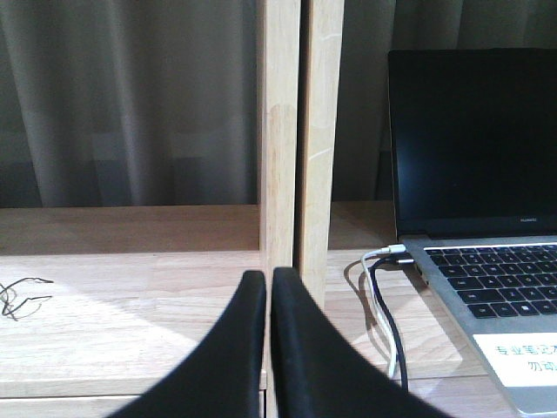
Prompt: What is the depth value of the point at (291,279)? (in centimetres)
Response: 11.0 centimeters.

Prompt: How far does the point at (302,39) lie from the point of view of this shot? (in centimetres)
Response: 24.4 centimeters.

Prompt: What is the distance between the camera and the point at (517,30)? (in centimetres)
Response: 61.3 centimeters.

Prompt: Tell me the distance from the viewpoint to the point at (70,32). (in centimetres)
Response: 57.6 centimeters.

